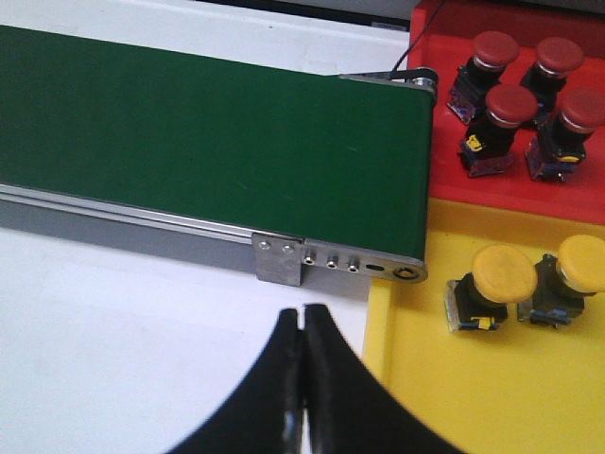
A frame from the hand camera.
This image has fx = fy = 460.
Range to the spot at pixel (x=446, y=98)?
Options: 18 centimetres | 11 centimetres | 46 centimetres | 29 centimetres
46 centimetres
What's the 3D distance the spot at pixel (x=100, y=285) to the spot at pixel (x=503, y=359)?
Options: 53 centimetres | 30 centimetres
30 centimetres
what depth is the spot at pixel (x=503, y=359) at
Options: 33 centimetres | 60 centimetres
33 centimetres
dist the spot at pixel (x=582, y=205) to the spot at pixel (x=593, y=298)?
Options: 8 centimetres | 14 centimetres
8 centimetres
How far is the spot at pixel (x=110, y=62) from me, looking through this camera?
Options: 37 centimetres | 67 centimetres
37 centimetres
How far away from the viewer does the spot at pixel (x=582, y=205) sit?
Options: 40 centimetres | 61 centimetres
40 centimetres
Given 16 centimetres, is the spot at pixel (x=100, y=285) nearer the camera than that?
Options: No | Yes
No
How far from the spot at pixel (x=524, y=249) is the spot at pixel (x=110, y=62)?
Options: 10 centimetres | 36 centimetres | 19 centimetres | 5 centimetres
36 centimetres
